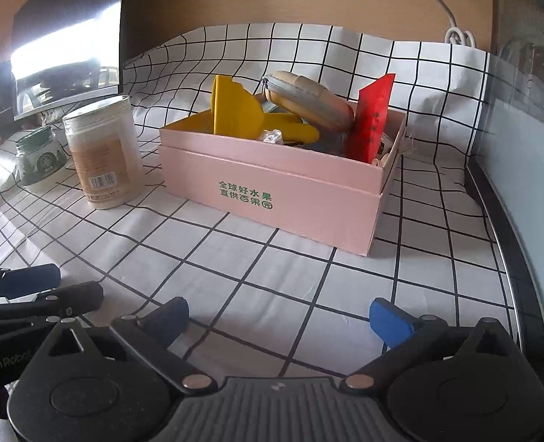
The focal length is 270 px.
Input: What's the as-the-crow-flies distance from point column 149, row 165 to point column 233, row 234?
A. 18 cm
B. 34 cm
Output: A.
Input: What distance separates point column 272, row 9 from the camera?
A. 35 cm
B. 9 cm
C. 18 cm
Output: A.
Input: Of the two, point column 233, row 234 and point column 149, row 165, which one is farther back?
A. point column 233, row 234
B. point column 149, row 165
Output: B.
Input: Estimate the camera's range to point column 322, row 243.
A. 6 cm
B. 11 cm
C. 18 cm
Output: C.
Input: Tell me how far into the scene point column 274, row 209 sits, measured from the camera.
A. 44 cm
B. 19 cm
C. 29 cm
Output: B.
